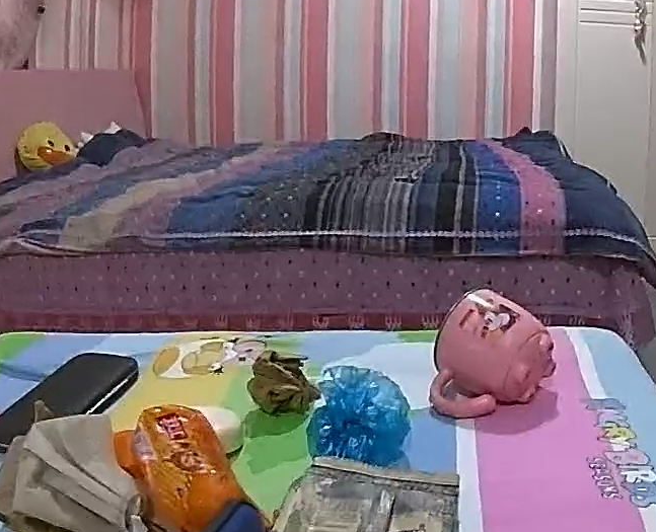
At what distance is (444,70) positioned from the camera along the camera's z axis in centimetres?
303.6

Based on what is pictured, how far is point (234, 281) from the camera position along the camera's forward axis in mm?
1327

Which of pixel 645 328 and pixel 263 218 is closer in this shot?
pixel 645 328

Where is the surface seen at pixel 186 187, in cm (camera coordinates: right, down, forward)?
(-38.6, -20.6, 163.6)

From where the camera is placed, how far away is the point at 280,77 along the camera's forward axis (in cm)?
324.3

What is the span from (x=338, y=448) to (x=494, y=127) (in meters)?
2.905

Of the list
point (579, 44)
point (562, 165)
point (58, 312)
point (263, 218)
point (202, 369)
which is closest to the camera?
point (202, 369)

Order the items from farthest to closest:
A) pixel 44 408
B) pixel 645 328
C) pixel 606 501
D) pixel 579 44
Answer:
pixel 579 44
pixel 645 328
pixel 44 408
pixel 606 501

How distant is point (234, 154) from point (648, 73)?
173.3 centimetres

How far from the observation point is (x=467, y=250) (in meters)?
1.188

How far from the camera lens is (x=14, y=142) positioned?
2.395 metres

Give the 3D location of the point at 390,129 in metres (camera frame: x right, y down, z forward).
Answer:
(0.303, -0.703, 3.170)

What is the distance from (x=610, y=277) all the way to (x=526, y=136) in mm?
1803

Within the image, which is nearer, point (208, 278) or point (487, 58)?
point (208, 278)

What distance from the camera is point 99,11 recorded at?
311.7 centimetres

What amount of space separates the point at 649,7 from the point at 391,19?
51.57 inches

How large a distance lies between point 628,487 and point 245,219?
3.609ft

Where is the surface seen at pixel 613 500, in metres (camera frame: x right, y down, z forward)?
(0.163, 0.139, 0.321)

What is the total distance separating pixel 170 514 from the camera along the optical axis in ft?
1.115

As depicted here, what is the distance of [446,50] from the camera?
3009 mm

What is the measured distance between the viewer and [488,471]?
1.226 ft

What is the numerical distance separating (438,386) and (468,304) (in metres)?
0.067
